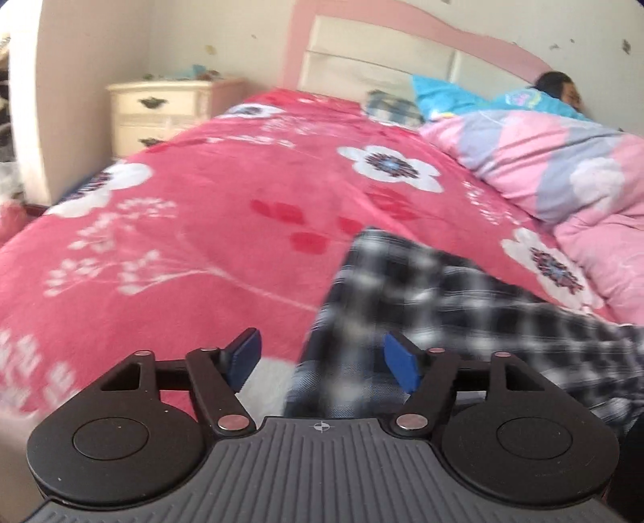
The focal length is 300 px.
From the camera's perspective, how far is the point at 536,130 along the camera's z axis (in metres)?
0.477

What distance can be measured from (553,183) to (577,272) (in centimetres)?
18.1

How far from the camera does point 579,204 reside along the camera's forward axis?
418mm

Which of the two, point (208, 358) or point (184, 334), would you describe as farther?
point (184, 334)

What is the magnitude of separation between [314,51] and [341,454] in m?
1.353

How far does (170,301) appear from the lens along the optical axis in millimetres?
225

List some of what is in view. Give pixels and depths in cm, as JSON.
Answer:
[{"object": "red flowered blanket", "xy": [209, 225], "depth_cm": 32.0}, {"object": "dark plaid garment", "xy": [435, 318], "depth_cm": 25.3}, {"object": "cream nightstand", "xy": [156, 109], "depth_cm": 93.9}, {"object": "pink headboard", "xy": [402, 44], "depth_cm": 96.3}]

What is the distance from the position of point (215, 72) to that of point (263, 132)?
853 millimetres

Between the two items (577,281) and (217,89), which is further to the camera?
(217,89)

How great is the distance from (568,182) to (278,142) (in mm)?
600

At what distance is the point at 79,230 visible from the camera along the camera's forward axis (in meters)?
0.257

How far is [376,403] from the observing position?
18.2 centimetres

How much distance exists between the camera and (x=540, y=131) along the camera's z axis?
0.470 metres

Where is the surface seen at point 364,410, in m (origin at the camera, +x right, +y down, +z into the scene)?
(0.026, 0.094, 0.177)

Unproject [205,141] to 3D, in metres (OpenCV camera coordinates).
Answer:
(-0.233, -0.242, 0.521)

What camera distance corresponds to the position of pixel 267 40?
3.546 feet

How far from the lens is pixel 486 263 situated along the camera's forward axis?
37.3 cm

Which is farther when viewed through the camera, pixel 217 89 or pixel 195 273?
pixel 217 89
